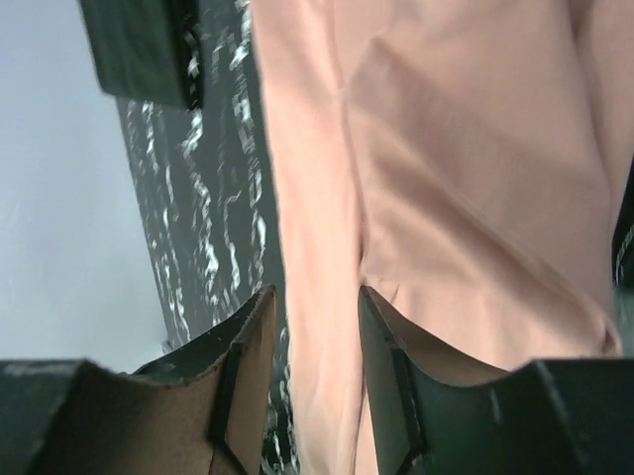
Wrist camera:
Input: Q: lateral offset of the salmon-pink cloth @ (452, 136) from the end effector's fingertips.
Output: My estimate is 53 mm to the right.
Input: how far forward must the claw go to be level with the salmon-pink cloth @ (452, 136)
Output: Around 47 mm forward.
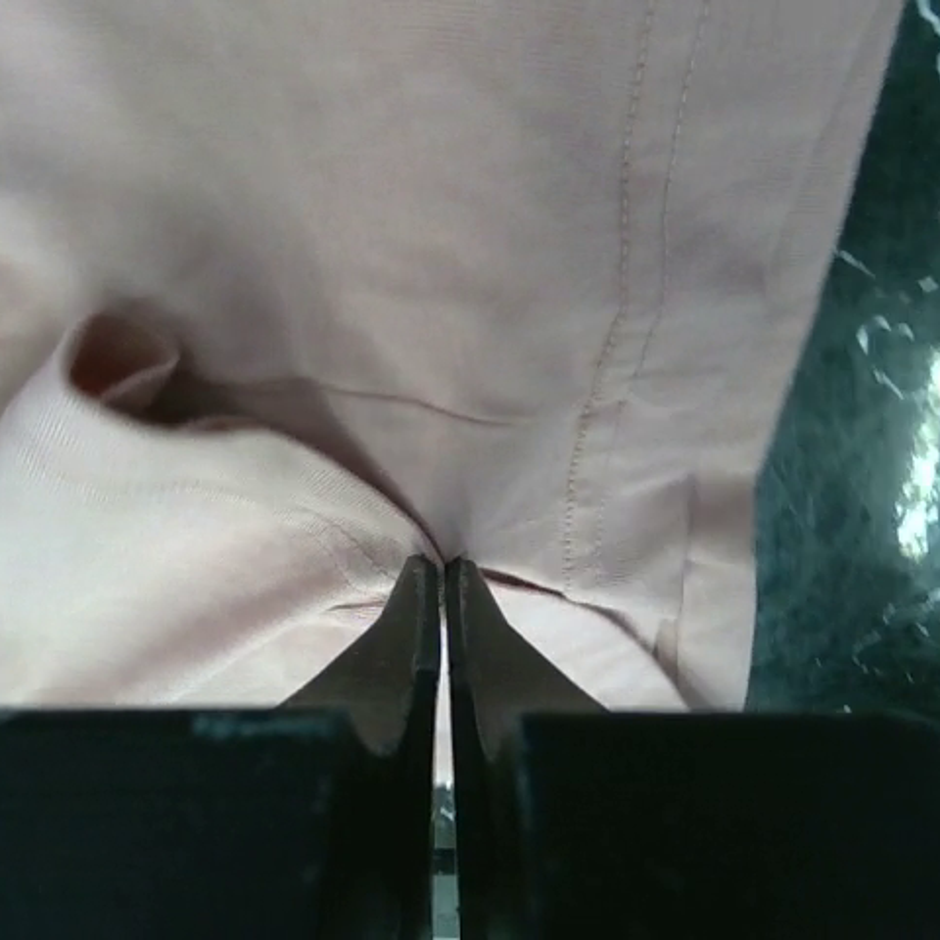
Input: Q: lateral offset of the cloth @ (486, 255) from the end effector's fingertips.
Output: My estimate is 7 mm to the right.
Input: how far forward must the claw go to be level with the cloth @ (486, 255)
Output: Around 22 mm forward.
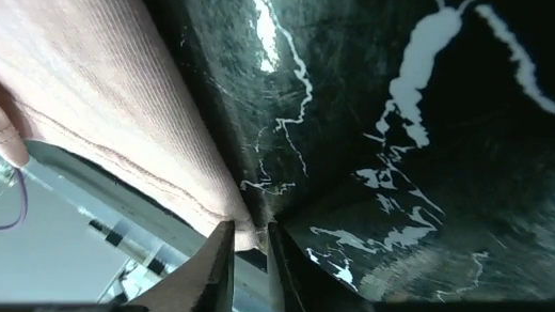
Input: Q: lateral offset of the salmon-pink cloth @ (31, 22) from the end effector's fingertips.
Output: My estimate is 52 mm to the left.
Input: how far forward must the claw go to be level with the salmon-pink cloth @ (31, 22)
Output: Around 10 mm forward.
